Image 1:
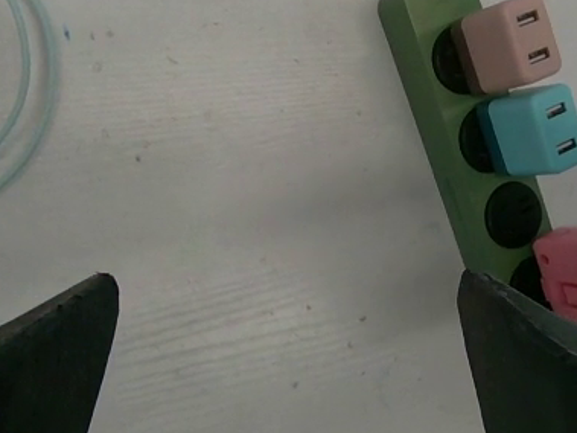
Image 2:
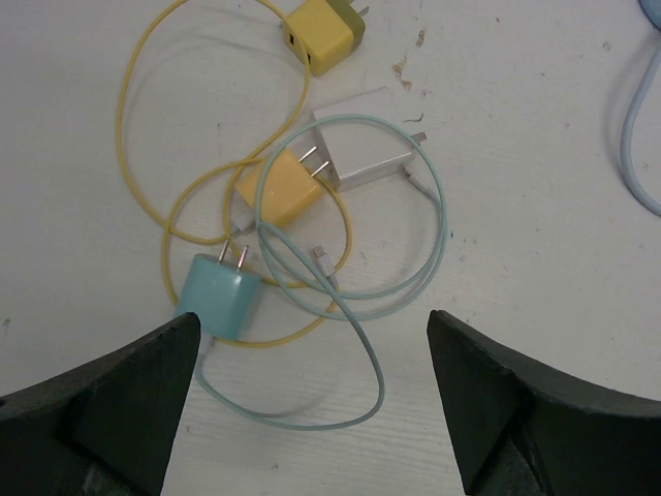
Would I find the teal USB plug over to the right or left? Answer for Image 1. right
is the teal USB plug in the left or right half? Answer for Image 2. left
